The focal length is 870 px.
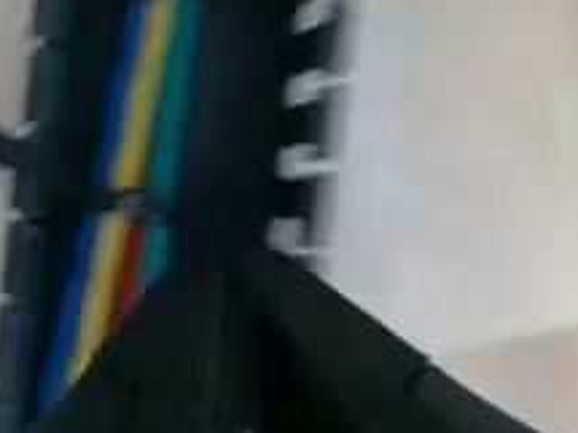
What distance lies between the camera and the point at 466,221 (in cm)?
19.9

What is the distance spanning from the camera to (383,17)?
19.0cm

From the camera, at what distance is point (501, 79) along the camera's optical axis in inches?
7.79

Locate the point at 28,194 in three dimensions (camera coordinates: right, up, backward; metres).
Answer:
(-0.054, 0.004, -0.175)

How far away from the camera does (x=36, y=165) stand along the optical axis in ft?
0.57

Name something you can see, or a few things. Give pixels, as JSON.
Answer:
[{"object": "cables", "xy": [154, 47]}]

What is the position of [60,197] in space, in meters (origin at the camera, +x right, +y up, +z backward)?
(-0.047, 0.004, -0.174)

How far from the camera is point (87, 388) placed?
69 mm

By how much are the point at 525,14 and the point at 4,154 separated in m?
0.12

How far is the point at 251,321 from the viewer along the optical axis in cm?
10.1

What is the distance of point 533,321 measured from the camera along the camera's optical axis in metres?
0.20

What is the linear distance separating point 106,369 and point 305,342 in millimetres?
20

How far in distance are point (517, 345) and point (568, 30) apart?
0.231ft

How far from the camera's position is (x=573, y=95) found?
0.20 meters
